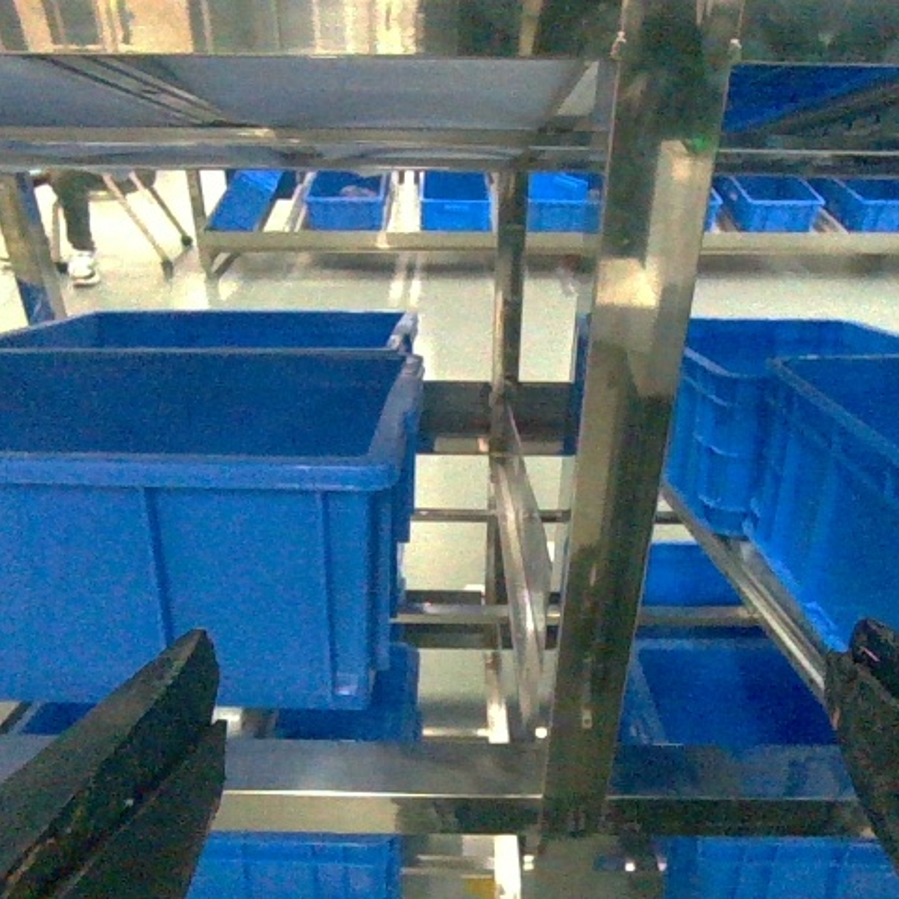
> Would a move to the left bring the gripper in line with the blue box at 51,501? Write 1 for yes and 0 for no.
1
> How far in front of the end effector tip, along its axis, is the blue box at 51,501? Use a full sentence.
The forward distance from the fingertips along the gripper's axis to the blue box at 51,501 is 28.7cm.
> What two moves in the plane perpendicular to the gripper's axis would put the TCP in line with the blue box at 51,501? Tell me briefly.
Move 24.3cm to the left and 16.5cm down.
